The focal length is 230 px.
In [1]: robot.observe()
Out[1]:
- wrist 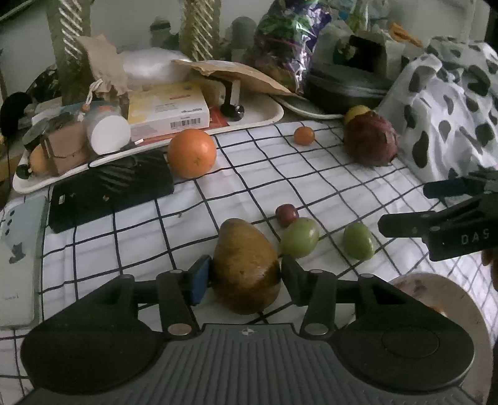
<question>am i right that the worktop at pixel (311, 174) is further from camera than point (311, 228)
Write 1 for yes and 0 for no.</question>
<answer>1</answer>
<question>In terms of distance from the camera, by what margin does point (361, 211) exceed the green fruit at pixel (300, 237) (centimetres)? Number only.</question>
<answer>4.8</answer>
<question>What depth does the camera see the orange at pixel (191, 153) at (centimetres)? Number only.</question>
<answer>19.7</answer>
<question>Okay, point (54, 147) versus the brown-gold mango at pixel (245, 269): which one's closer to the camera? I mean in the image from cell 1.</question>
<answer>brown-gold mango at pixel (245, 269)</answer>
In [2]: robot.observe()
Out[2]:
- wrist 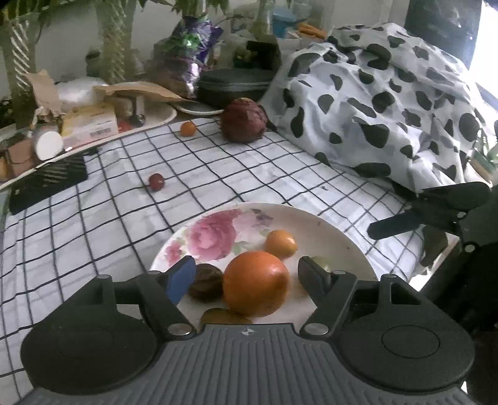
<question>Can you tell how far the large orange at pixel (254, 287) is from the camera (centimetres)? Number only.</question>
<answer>11.9</answer>
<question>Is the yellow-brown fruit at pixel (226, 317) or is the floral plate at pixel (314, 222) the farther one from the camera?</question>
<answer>floral plate</answer>
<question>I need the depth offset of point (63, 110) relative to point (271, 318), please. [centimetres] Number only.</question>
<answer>13.1</answer>
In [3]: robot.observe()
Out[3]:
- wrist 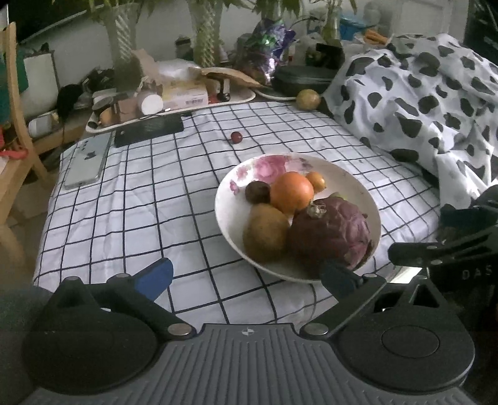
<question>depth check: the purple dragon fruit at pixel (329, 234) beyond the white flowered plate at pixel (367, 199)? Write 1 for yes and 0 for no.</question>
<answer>0</answer>
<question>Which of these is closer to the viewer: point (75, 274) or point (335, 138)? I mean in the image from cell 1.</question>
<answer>point (75, 274)</answer>
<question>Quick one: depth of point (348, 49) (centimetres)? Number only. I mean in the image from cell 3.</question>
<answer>49.2</answer>
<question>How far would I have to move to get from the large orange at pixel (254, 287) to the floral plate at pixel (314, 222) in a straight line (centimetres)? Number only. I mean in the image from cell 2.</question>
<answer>12.0</answer>
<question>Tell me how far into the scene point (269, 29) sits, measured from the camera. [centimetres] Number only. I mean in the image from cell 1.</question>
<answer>29.1</answer>
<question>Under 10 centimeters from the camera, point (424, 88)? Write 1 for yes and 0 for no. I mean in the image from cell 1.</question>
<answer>0</answer>
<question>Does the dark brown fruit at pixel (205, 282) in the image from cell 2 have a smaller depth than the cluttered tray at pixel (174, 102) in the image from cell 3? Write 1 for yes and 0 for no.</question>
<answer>1</answer>
